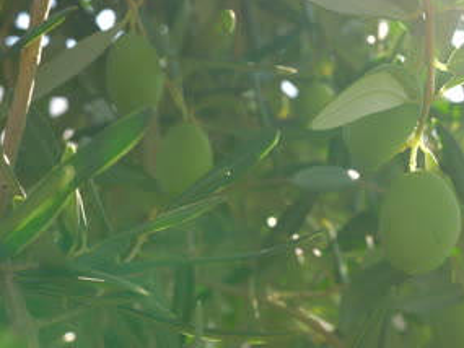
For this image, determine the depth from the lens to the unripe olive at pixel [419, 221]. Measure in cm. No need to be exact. About 32 cm.
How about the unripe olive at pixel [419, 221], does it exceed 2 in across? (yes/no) No.
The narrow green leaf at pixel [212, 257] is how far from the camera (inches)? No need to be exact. About 11 in.
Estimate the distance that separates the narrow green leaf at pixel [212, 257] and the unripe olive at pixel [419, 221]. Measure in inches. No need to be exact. About 2 in.
